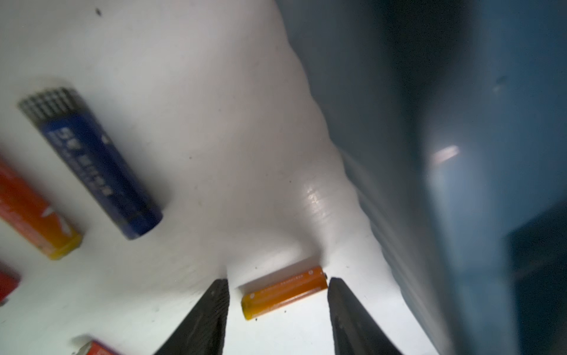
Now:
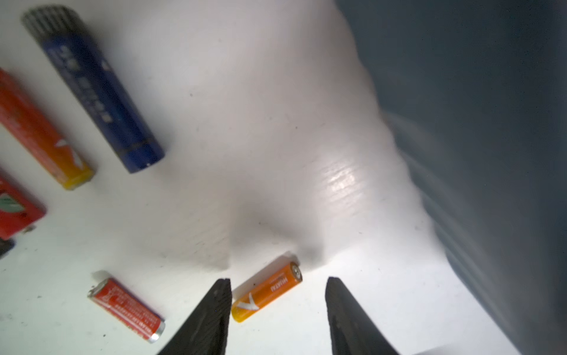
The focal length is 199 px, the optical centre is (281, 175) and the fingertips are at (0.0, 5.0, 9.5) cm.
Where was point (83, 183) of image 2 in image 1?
[71, 250]
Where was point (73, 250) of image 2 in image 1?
[50, 318]
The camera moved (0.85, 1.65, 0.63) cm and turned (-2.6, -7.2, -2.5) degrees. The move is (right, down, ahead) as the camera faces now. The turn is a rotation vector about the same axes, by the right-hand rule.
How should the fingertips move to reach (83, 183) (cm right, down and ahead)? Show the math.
In image 1: (71, 250)
Lens distortion: small, but non-square pixels can throw off triangulation
Depth ≈ 7.7 cm
Right of the camera = (x - centre x) × depth / focal length = (83 - 281) × 7.7 / 199 = -7.7 cm
Down from the camera = (y - centre y) × depth / focal length = (183 - 175) × 7.7 / 199 = 0.3 cm
From the fingertips = (right, down, depth) - fingertips = (-7.7, 0.3, 7.7) - (0.0, 5.0, 9.5) = (-7.7, -4.7, -1.8) cm
Would closing now pinch that exact spot? no
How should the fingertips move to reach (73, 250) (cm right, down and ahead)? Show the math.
In image 1: (50, 318)
Lens distortion: small, but non-square pixels can throw off triangulation
Depth ≈ 9.8 cm
Right of the camera ≈ -10.3 cm
Down from the camera ≈ 3.5 cm
From the fingertips = (right, down, depth) - fingertips = (-10.3, 3.5, 9.8) - (0.0, 5.0, 9.5) = (-10.3, -1.5, 0.3) cm
Would closing now pinch that exact spot? no
